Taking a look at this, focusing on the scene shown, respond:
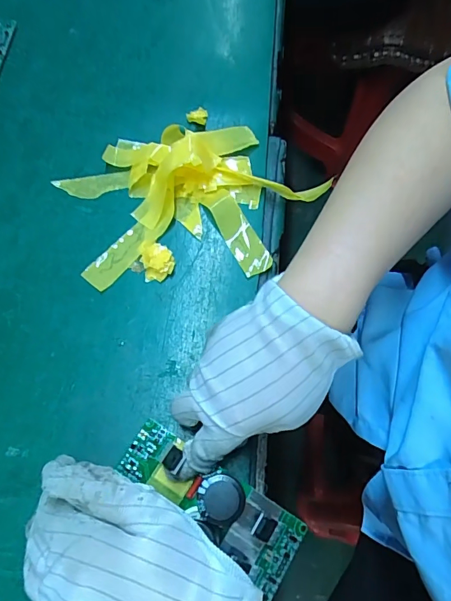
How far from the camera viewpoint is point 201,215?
0.40m

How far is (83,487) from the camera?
0.23 metres

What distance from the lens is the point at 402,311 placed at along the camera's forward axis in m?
0.42

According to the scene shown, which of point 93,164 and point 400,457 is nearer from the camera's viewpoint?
point 400,457

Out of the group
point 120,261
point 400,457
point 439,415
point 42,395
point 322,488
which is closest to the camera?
point 439,415

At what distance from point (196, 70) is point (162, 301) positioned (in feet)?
0.94

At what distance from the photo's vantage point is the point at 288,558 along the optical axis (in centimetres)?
29.4

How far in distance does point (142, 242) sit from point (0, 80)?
9.89 inches

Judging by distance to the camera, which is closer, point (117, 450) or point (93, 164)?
point (117, 450)

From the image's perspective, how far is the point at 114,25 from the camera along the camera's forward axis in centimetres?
48.2

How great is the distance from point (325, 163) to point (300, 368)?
1.06 meters

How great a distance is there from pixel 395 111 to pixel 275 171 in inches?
5.19

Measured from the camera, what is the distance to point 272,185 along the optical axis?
1.294 ft

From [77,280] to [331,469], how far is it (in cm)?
59.0

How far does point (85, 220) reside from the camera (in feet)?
1.31

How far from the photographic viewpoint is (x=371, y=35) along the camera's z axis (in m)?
0.88

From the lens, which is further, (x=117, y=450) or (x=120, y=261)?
(x=120, y=261)

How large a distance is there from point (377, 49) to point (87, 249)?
79.8 centimetres

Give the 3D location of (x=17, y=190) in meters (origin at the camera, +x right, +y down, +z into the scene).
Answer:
(-0.200, -0.106, 0.417)

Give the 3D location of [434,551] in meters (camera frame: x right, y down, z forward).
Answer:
(0.135, 0.163, 0.278)

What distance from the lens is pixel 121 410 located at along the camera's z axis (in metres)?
0.34

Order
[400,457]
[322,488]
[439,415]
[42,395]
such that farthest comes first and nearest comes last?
[322,488] > [42,395] > [400,457] > [439,415]

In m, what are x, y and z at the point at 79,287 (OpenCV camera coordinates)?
(-0.127, -0.012, 0.376)
